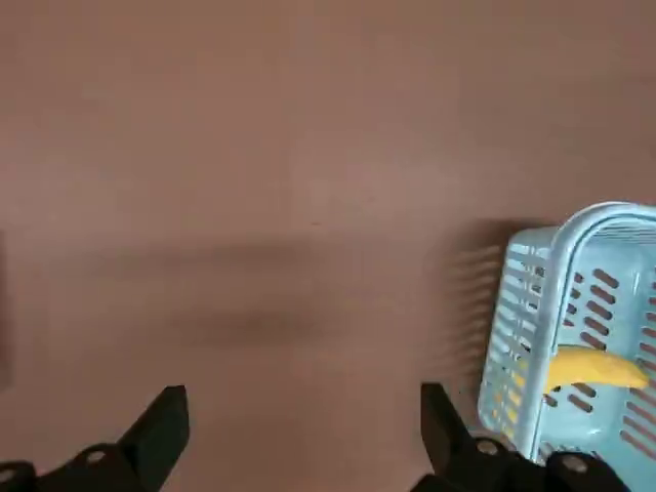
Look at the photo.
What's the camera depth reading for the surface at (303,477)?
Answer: 46.2 centimeters
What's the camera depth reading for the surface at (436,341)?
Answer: 45.1 centimeters
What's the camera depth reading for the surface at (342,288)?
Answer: 45.0 centimeters
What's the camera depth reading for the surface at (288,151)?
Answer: 44.2 centimeters
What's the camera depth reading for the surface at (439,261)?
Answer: 44.6 centimeters
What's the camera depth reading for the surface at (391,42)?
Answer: 43.3 centimeters
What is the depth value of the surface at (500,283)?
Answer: 42.4 centimeters
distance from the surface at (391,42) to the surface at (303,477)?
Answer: 50.5 centimeters
